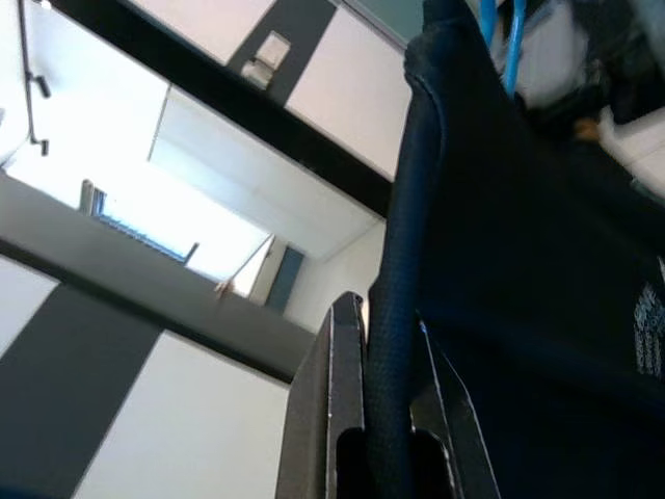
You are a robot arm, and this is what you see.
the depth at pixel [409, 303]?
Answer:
0.078 metres
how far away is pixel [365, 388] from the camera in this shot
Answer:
0.072 metres
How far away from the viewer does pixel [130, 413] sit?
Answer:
0.850 metres
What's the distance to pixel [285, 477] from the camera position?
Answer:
0.067 metres
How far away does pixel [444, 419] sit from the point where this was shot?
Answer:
0.068 metres
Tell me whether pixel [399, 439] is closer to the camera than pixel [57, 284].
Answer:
yes
